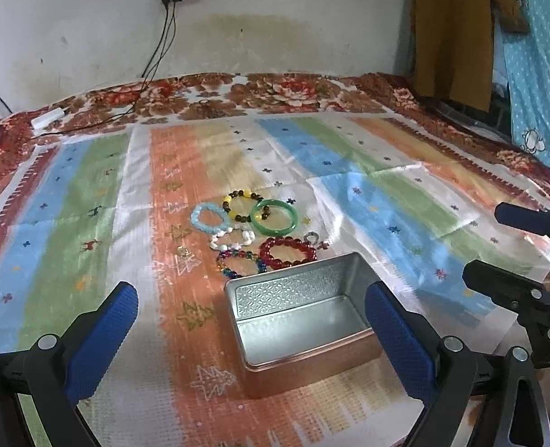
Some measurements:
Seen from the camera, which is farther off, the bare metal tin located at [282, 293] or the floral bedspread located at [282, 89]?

floral bedspread

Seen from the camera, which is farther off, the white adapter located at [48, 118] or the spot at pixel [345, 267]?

white adapter located at [48, 118]

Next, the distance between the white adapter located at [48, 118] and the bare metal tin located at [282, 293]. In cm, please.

106.6

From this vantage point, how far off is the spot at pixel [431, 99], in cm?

105.4

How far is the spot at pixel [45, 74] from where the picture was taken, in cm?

73.3

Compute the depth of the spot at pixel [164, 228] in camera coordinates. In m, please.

0.394

